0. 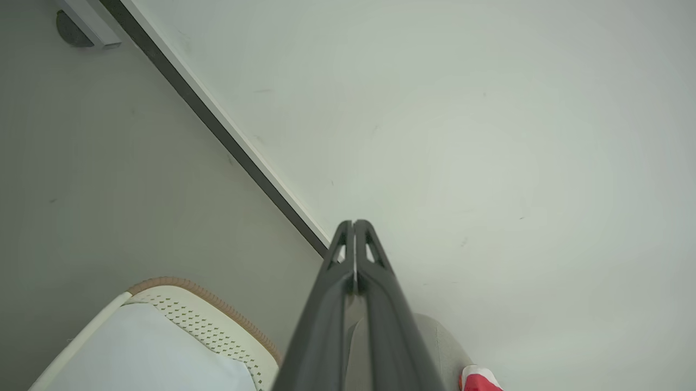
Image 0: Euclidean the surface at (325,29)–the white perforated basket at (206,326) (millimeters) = 585
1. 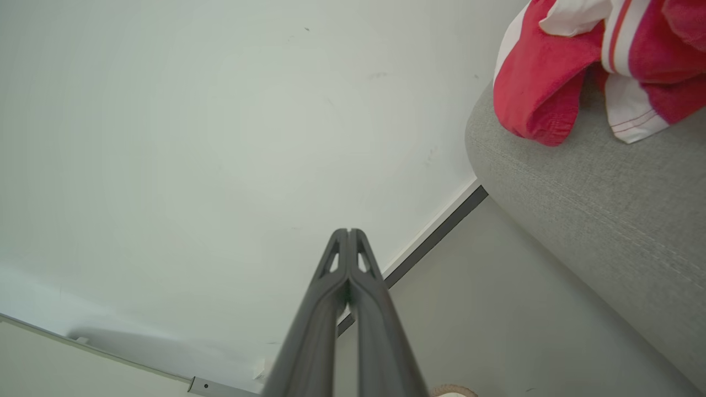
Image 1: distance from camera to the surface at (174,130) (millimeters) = 586
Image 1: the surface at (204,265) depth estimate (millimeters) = 780
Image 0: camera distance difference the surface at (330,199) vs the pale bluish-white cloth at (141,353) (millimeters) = 414
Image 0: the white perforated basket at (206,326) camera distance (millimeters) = 406
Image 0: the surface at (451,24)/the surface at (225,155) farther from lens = surface at (225,155)
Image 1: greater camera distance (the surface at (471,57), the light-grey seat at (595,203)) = surface at (471,57)
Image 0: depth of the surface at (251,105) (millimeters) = 638
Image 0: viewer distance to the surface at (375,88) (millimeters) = 576
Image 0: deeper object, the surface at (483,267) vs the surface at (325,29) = surface at (483,267)
